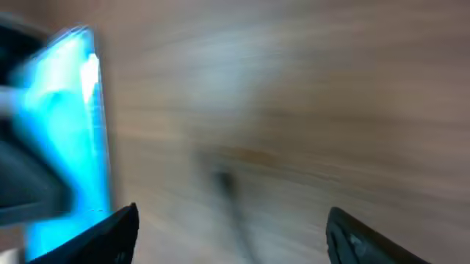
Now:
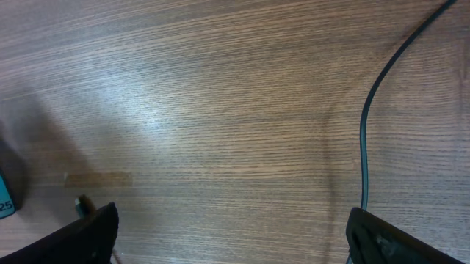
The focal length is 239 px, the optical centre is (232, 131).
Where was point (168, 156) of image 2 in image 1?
[315, 148]
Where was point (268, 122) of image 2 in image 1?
[452, 132]
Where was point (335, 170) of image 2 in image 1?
out of view
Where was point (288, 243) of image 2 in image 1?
out of view
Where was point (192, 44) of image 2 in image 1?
[365, 35]
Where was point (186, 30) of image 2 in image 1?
[360, 19]
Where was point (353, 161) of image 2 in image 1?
out of view
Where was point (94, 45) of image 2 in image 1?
[258, 33]
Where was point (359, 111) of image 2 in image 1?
out of view
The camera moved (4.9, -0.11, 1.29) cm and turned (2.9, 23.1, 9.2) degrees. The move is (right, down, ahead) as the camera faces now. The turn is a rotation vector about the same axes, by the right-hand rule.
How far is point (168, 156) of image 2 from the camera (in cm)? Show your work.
In image 1: (315, 148)
Lens distortion: small
With the camera's turn undone = (315, 148) rotated by (-2.9, -23.1, -9.2) degrees = (218, 154)
Parallax in x = 218 - 168 = 50 px
Pixels from centre = 218 - 232 = -14 px
Depth = (focal length · move right - pixels from centre · move ahead) / parallax = (239 · 4.9 - (-14) · 1.29) / 50 = (1171.1 - (-18.06)) / 50 = 1189.16 / 50 = 23.8 cm
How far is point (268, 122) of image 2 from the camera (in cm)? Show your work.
In image 1: (452, 132)
Lens distortion: small
With the camera's turn undone = (452, 132) rotated by (-2.9, -23.1, -9.2) degrees = (316, 122)
Parallax in x = 316 - 268 = 48 px
Pixels from centre = 316 - 232 = 84 px
Depth = (focal length · move right - pixels from centre · move ahead) / parallax = (239 · 4.9 - 84 · 1.29) / 48 = (1171.1 - 108.36) / 48 = 1062.74 / 48 = 22.1 cm
